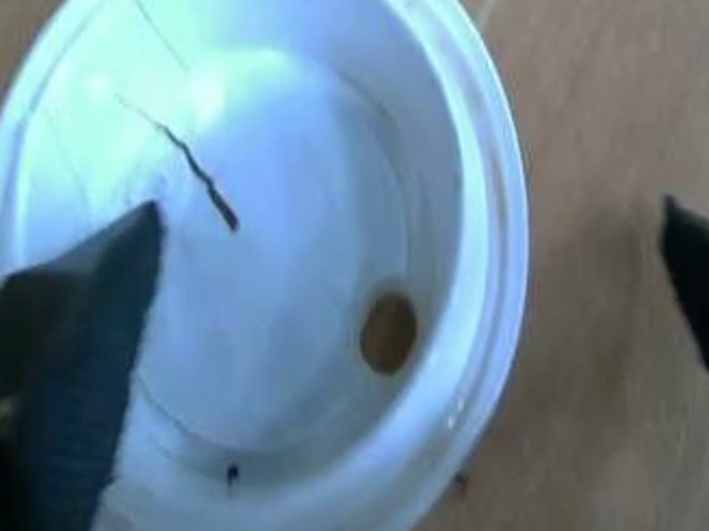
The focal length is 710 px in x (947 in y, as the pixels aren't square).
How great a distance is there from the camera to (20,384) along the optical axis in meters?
0.08

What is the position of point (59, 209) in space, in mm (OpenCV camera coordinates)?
(-53, -8, 125)

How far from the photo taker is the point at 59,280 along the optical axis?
3.82 inches

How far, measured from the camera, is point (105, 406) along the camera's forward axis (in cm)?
10.1

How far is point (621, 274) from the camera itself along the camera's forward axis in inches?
5.23

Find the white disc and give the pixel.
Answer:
(261, 250)

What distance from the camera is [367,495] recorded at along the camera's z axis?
0.360 ft

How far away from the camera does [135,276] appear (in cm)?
11.2

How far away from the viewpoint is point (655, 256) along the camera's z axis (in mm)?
134

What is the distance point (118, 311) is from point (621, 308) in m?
0.09

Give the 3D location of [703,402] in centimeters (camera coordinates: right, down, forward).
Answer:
(6.2, 1.8, 12.7)

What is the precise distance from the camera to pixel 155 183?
138 millimetres
